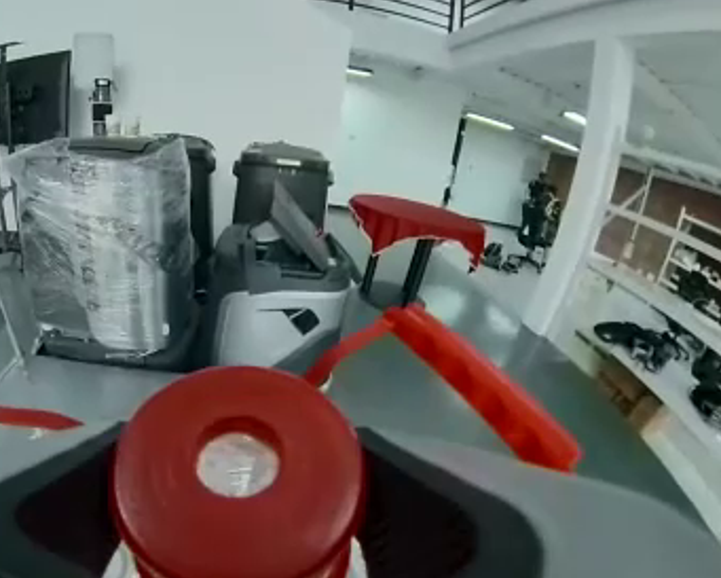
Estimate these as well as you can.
Estimate the distance between the camera and the spot at pixel <172, 68>. Measure in mm.

about 1764 mm

What distance is the spot at pixel <301, 560> from the camera at? Measure in mm.

about 68 mm

Depth of the spot at pixel <94, 403> from the viewer? Measure in mm.

about 827 mm

Which has more distance from the camera: the spot at pixel <305, 265> or the spot at pixel <487, 136>?

the spot at pixel <487, 136>

which of the spot at pixel <51, 41> and the spot at pixel <174, 536> does the camera see from farther away

the spot at pixel <51, 41>

Give an estimate of the distance between the spot at pixel <487, 136> and the spot at pixel <305, 265>. Measure in mm.

about 6641 mm

Measure how far the spot at pixel <94, 403> and the spot at pixel <174, 536> are from each other. Measure in mm.

about 1212 mm

How far is the spot at pixel <51, 41> located from the spot at pixel <301, 560>? Measure in mm.

about 3275 mm

